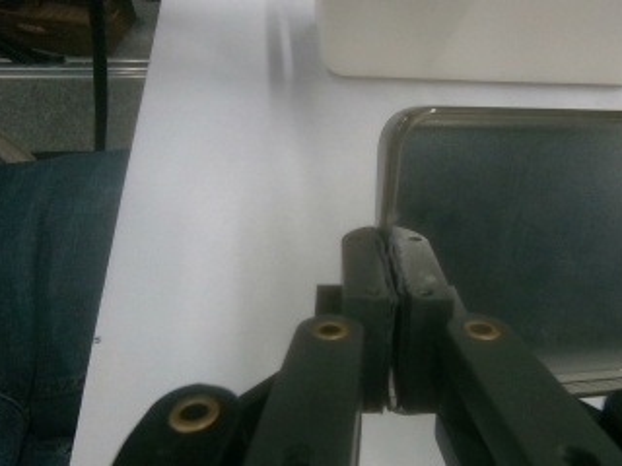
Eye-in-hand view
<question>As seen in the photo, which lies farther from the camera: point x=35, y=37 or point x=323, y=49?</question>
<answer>point x=35, y=37</answer>
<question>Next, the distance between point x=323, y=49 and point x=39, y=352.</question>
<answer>about 0.265 m</answer>
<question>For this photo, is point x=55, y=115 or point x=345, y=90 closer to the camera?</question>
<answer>point x=345, y=90</answer>
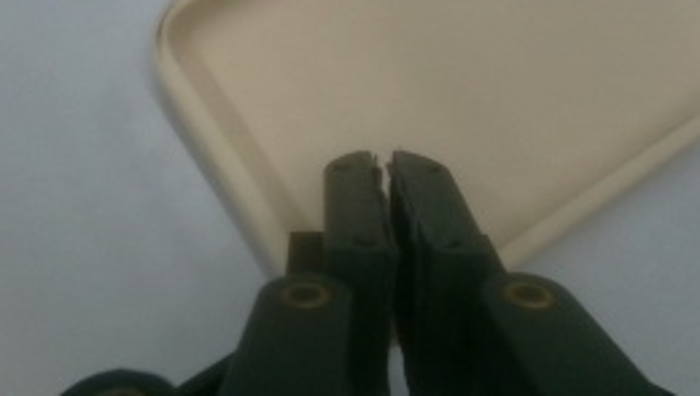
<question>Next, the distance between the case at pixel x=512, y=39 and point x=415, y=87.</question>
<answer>about 0.025 m</answer>
